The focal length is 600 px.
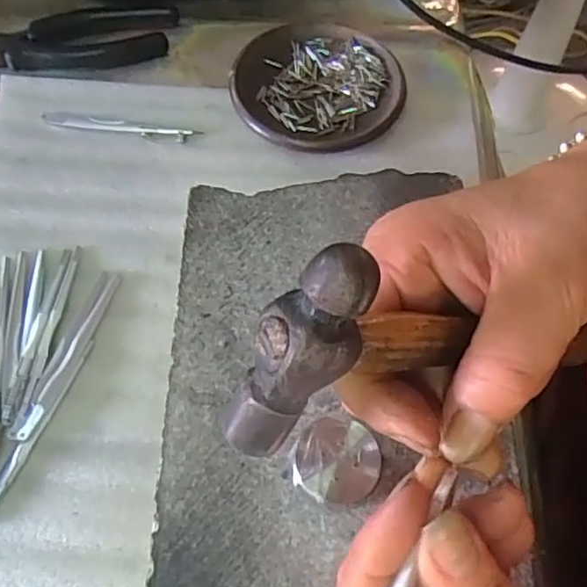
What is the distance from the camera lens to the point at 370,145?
0.386m

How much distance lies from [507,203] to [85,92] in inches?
12.78

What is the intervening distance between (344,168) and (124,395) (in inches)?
7.60

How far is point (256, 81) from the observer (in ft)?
1.343

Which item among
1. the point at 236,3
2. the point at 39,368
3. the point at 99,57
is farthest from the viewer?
the point at 236,3

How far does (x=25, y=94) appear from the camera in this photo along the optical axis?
40.4cm

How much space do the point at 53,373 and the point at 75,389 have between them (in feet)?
0.048

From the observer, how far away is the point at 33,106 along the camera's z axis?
0.399 m

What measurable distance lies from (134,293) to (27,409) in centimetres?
8.4

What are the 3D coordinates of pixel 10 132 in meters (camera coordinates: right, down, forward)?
(-0.186, -0.106, 0.387)

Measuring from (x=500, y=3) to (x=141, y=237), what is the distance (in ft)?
3.694

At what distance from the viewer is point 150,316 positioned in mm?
337

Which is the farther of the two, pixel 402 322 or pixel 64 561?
pixel 64 561

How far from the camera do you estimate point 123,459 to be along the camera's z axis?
301mm

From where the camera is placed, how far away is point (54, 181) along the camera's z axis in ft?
1.229

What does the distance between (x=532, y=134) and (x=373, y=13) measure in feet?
2.117

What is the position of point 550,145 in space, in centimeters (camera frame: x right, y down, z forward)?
(43.3, -25.0, 102.3)

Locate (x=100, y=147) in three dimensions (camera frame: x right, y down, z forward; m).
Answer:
(-0.127, -0.096, 0.387)

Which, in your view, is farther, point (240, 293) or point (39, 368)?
point (39, 368)

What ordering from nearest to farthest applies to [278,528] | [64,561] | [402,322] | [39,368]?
[402,322] → [278,528] → [64,561] → [39,368]

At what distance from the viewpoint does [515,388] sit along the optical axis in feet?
0.551

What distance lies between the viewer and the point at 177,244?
0.357 m

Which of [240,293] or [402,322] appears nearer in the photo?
[402,322]
